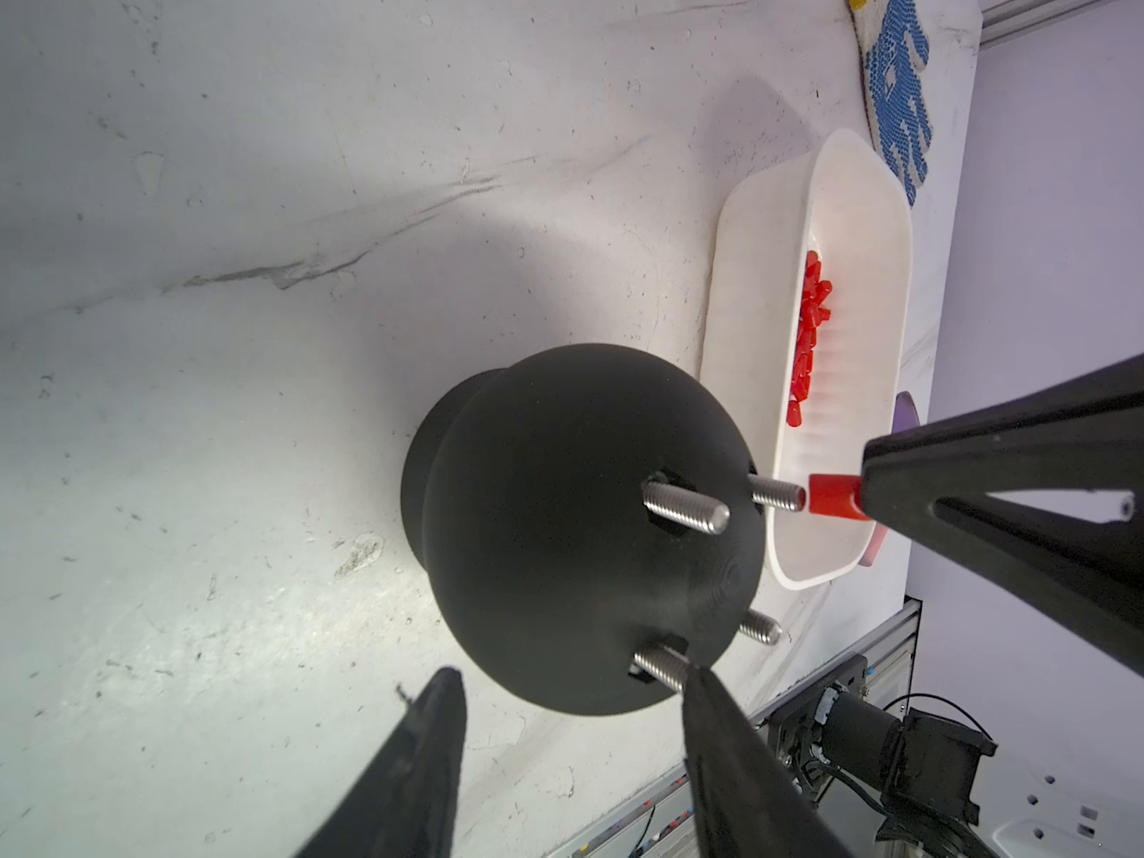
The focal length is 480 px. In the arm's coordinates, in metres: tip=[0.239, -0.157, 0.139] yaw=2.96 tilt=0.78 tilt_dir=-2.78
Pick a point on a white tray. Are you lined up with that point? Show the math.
White tray: at (829, 204)
Going straight down, the gripper lands at: (482, 617)
Offset right in the image ≈ 0.302 m
Offset up in the image ≈ 0.170 m
Image right, in the arm's axes = (cos(yaw), sin(yaw)) = (cos(2.96), sin(2.96)) = (-0.984, 0.181)
Image up, in the arm's axes = (-sin(yaw), cos(yaw)) = (-0.181, -0.984)
Move = offset right · image right + offset up · image up = 0.302 · (-0.984, 0.181) + 0.170 · (-0.181, -0.984) = (-0.328, -0.113) m
Goal = tip + move = (0.239, -0.157) + (-0.328, -0.113) = (-0.089, -0.270) m
Length of the move = √((-0.328)² + (-0.113)²) = 0.347 m
Lined up (within 0.02 m)? 0.347 ≥ 0.02, so no
